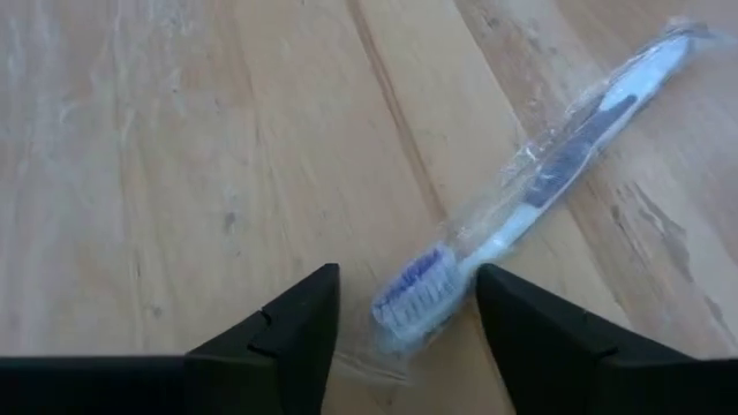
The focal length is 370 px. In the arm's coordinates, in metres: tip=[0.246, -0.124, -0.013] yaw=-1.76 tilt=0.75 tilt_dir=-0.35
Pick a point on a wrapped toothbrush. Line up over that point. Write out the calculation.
Wrapped toothbrush: at (542, 196)
Where the gripper would land: (406, 276)
Offset right in the picture ≈ 0.041 m
Offset up in the picture ≈ 0.022 m
Picture right, in the arm's axes = (cos(yaw), sin(yaw)) = (cos(-1.76), sin(-1.76)) = (-0.188, -0.982)
Picture up, in the arm's axes = (-sin(yaw), cos(yaw)) = (0.982, -0.188)
Move = offset right × picture right + offset up × picture up = 0.041 × (-0.188, -0.982) + 0.022 × (0.982, -0.188) = (0.014, -0.044) m
Goal = tip + move = (0.246, -0.124) + (0.014, -0.044) = (0.260, -0.168) m
Length of the move = √(0.014² + (-0.044)²) = 0.046 m
Already lined up (within 0.02 m)? 0.046 ≥ 0.02, so no
